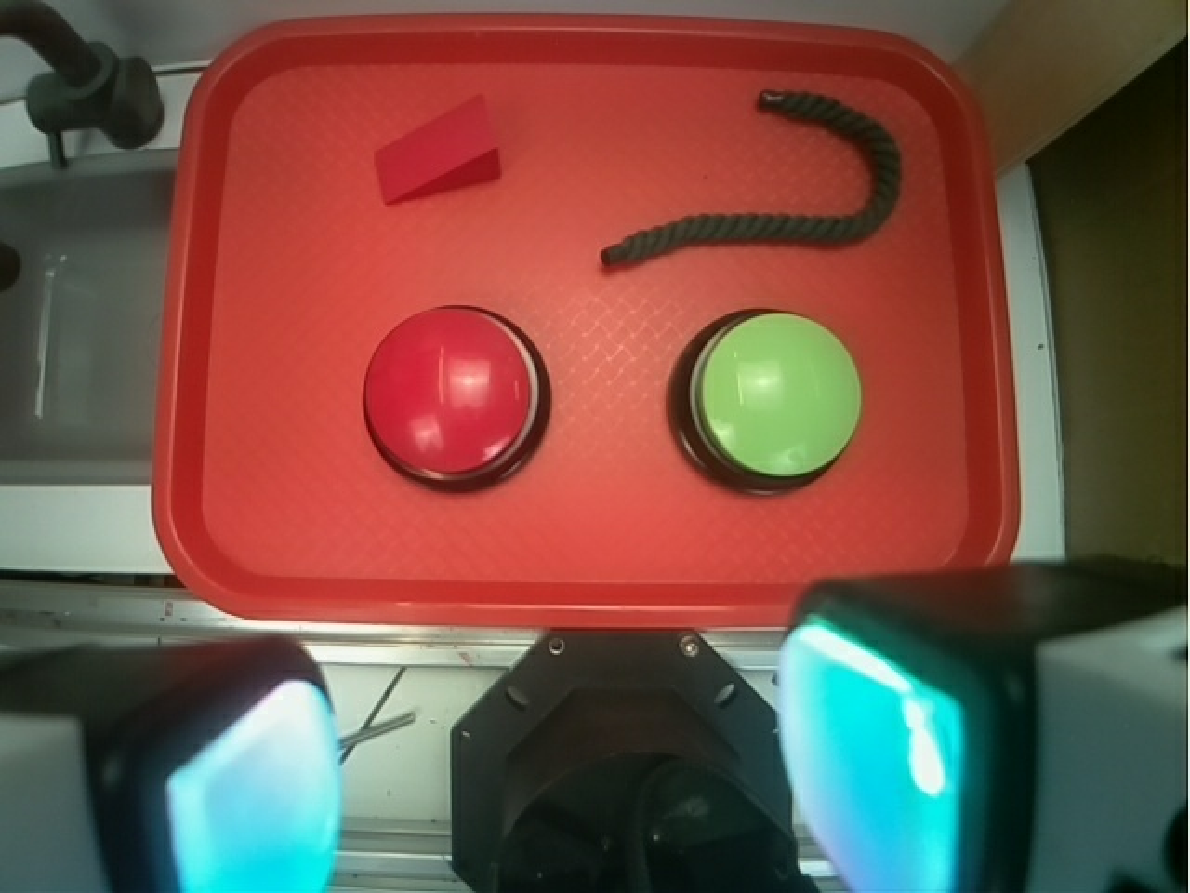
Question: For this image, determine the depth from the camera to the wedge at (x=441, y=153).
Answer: About 29.2cm.

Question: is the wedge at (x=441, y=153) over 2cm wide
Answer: Yep.

